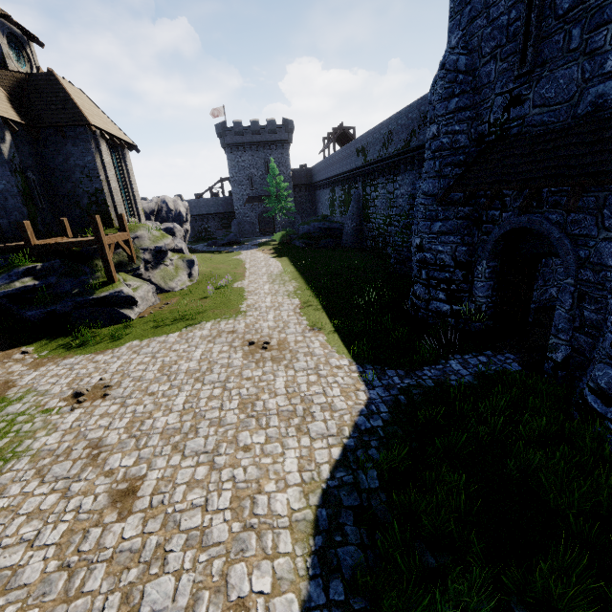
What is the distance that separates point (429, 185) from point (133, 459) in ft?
42.4

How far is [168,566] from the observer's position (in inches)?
179

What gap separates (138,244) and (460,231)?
17.5 m

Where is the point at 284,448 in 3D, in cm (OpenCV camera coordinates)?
(-47, 310, 664)

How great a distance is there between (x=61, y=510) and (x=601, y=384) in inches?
435

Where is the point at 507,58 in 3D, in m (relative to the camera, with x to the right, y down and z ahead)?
(5.79, -7.11, 8.80)

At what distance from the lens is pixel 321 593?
421 cm

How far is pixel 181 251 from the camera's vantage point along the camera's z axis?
72.0 feet

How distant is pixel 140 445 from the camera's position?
6.96m

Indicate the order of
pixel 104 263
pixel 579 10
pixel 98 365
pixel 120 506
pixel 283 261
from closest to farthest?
pixel 120 506 < pixel 579 10 < pixel 98 365 < pixel 104 263 < pixel 283 261

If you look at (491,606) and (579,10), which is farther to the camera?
(579,10)

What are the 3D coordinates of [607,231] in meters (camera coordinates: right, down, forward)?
(6.75, -1.66, 6.84)

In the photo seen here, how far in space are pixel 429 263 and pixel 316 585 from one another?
1106 cm

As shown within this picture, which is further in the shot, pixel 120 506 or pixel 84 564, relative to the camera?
pixel 120 506

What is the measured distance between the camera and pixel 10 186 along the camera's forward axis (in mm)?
15406

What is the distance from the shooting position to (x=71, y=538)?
505 cm

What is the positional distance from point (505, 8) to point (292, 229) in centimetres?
4102

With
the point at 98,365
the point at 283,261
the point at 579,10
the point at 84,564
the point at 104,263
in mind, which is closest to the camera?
the point at 84,564

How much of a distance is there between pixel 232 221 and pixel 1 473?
48.3 m

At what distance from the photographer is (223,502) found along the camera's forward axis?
5449mm

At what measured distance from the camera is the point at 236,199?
1966 inches

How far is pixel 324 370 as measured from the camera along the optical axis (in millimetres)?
9430

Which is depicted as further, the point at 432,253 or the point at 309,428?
the point at 432,253
